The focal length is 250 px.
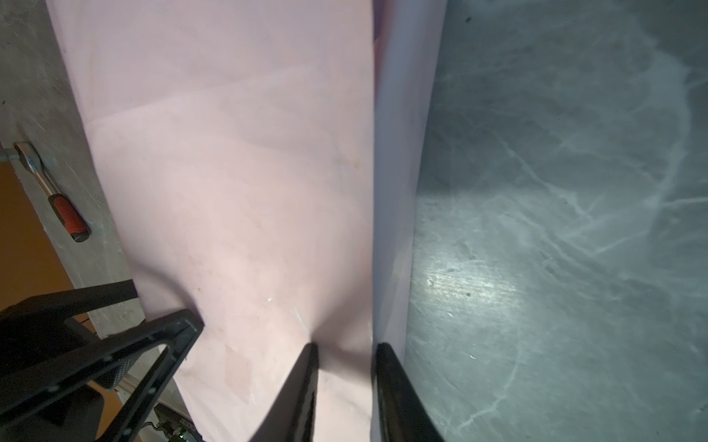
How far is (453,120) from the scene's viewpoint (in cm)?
11.8

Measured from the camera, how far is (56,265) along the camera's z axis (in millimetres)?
452

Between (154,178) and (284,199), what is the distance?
0.058 m

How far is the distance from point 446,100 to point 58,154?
462 mm

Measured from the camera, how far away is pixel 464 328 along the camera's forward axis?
14.9 cm

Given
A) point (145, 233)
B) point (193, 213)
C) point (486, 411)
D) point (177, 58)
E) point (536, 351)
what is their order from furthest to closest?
point (486, 411)
point (536, 351)
point (145, 233)
point (193, 213)
point (177, 58)

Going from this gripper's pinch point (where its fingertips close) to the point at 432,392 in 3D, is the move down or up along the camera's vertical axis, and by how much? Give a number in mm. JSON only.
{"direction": "down", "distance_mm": 68}

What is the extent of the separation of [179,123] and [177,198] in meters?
0.028

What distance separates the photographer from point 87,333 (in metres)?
0.142

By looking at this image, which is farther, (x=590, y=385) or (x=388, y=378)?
(x=590, y=385)

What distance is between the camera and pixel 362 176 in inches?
2.37

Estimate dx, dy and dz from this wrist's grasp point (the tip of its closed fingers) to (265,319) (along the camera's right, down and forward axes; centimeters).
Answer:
(-3.1, -1.1, 0.4)

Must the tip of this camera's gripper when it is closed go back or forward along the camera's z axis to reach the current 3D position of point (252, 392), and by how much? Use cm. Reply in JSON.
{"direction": "forward", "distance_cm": 2.9}

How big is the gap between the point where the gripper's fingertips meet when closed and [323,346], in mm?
11

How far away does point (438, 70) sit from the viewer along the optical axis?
4.51 inches

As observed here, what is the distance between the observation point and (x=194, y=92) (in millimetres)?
68

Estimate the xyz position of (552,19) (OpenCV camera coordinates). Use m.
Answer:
(0.079, -0.069, 0.094)

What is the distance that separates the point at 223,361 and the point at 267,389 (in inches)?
1.15

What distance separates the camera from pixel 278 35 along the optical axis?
0.179 ft

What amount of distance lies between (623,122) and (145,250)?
0.210 metres

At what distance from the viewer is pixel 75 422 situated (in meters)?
0.126

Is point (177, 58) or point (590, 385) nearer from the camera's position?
point (177, 58)

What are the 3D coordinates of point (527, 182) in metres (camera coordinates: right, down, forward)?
(0.083, -0.013, 0.113)

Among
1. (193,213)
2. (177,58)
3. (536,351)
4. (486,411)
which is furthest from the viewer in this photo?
(486,411)

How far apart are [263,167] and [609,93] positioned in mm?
129

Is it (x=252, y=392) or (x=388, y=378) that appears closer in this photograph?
(x=388, y=378)

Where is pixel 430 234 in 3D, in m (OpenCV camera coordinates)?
(0.048, 0.011, 0.140)
